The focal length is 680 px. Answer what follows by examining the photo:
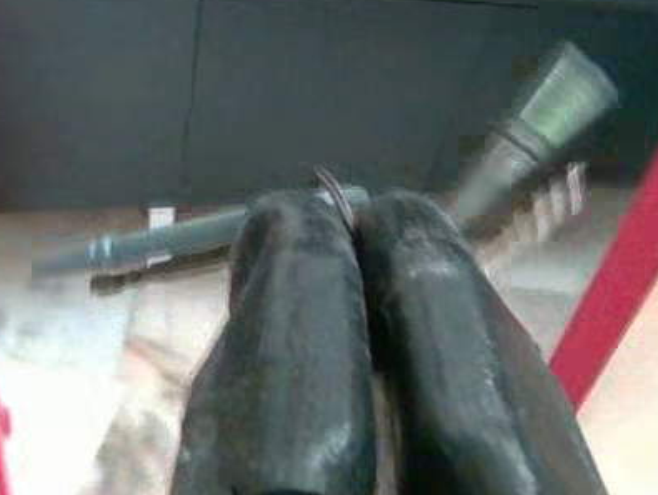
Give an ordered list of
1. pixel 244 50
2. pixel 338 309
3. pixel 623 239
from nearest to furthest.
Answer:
pixel 338 309
pixel 623 239
pixel 244 50

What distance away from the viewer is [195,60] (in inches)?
30.46

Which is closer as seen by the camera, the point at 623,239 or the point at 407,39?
the point at 623,239

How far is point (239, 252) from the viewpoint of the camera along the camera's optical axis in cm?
7.9

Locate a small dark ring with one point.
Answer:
[332,184]

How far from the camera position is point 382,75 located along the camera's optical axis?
864mm

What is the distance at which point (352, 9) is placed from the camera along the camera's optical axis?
78.6cm

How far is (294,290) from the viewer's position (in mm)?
65

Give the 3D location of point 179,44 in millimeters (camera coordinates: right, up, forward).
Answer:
(-175, 236, 754)

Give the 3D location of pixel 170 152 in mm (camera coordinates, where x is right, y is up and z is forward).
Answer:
(-205, 122, 848)

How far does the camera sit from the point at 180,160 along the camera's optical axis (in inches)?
33.88

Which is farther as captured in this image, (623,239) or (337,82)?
(337,82)

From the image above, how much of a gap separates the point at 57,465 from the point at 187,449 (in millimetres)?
824

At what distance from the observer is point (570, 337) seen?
0.720ft

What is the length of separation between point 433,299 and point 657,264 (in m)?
0.146

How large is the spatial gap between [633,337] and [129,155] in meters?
0.727

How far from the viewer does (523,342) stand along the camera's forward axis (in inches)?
2.63
